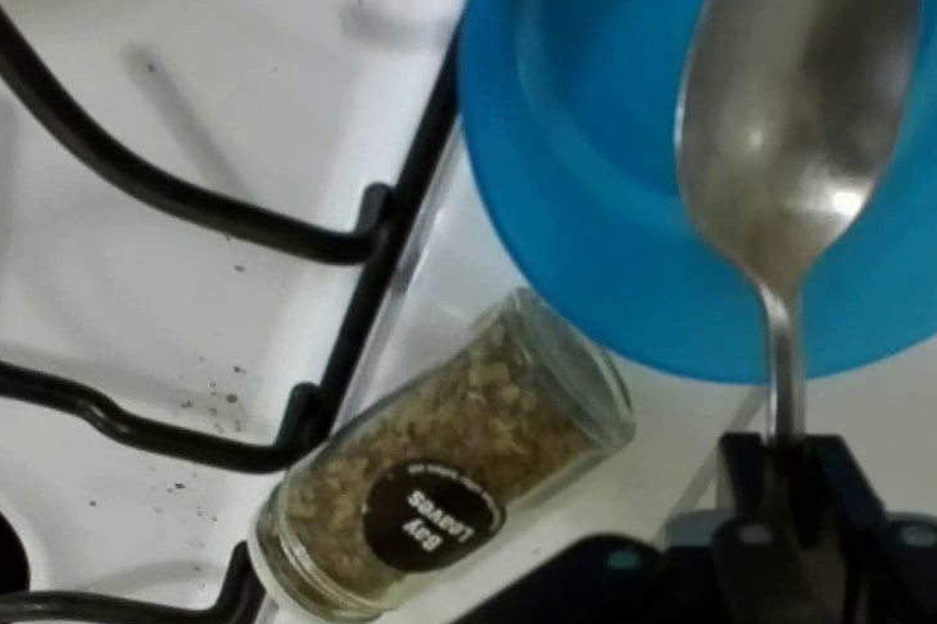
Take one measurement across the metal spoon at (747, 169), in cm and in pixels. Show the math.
Physical span ≈ 3.5 cm
Edge pixels: (676, 153), (870, 198)
Span in pixels = √((870 − 676)² + (198 − 153)²) = 199 px
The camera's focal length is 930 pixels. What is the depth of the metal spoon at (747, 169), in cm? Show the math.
Distance from the camera = focal length × physical span / span in pixels = 930 × 3.5 / 199 = 16.4 cm
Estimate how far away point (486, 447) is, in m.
0.20
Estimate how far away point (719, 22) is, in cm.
14.6
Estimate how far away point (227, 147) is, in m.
0.22
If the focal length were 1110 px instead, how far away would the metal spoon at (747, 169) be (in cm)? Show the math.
Distance from the camera = focal length × physical span / span in pixels = 1110 × 3.5 / 199 = 19.5 cm
